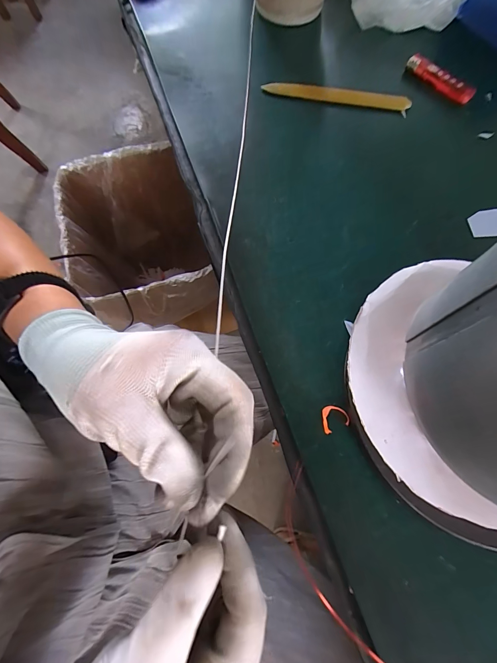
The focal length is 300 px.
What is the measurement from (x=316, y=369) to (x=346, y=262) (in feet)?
0.35

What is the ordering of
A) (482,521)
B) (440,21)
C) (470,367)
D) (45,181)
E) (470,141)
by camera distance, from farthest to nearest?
(45,181)
(440,21)
(470,141)
(482,521)
(470,367)

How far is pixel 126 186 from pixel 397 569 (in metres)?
0.90

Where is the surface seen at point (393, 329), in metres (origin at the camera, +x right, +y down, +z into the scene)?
(0.114, -0.002, 0.239)

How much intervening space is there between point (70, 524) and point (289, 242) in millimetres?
292

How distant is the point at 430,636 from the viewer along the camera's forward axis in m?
0.18

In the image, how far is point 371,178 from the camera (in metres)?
0.32

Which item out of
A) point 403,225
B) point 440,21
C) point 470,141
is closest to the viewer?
point 403,225

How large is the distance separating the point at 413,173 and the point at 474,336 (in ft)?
0.84

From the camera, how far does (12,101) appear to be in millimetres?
1411

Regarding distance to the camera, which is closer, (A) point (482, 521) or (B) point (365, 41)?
(A) point (482, 521)

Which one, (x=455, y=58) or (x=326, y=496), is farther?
(x=455, y=58)

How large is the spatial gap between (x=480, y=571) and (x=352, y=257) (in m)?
0.25

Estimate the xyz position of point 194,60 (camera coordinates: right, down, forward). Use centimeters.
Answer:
(-6.5, -32.5, 36.5)

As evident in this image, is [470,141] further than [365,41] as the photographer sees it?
No

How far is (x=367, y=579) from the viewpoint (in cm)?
19.3

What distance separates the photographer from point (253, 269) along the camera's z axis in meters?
0.27

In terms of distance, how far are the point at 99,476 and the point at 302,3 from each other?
56.9cm

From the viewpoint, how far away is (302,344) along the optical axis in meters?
0.25

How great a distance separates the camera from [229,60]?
0.37 m

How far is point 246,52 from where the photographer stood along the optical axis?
378mm

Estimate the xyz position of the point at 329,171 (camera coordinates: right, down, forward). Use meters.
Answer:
(0.084, -0.166, 0.316)

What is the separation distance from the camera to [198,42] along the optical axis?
1.217 ft
